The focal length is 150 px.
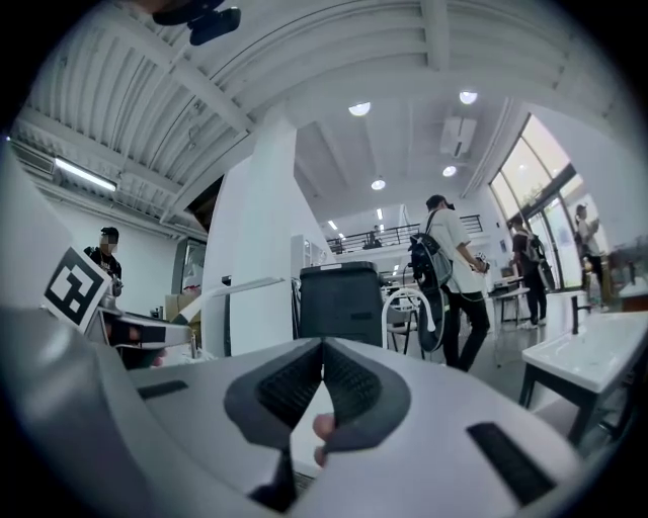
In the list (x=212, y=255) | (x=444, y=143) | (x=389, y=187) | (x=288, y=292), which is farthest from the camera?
(x=389, y=187)

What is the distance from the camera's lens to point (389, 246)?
5.683m

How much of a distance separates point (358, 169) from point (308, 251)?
4.180m

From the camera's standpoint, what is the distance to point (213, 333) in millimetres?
1065

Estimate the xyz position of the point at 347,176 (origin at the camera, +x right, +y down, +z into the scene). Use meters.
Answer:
(0.838, -3.127, 5.218)

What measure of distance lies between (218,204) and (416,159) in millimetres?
5800

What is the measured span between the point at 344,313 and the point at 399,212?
20.327 ft

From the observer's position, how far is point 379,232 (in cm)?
606.9

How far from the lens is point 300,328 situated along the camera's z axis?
3.074 ft

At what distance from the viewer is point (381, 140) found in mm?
3792

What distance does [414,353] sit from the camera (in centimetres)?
139.8

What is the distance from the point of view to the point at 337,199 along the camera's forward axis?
6.113 m

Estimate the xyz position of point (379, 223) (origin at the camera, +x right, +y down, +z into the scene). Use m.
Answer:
(2.296, -1.603, 6.200)

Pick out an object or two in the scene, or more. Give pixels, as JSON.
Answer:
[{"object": "blade", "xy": [243, 286]}]

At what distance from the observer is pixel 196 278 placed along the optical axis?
5.525ft

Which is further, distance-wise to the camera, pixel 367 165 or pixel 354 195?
pixel 354 195

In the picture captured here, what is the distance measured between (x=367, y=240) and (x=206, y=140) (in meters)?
5.842

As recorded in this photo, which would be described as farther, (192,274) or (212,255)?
(192,274)
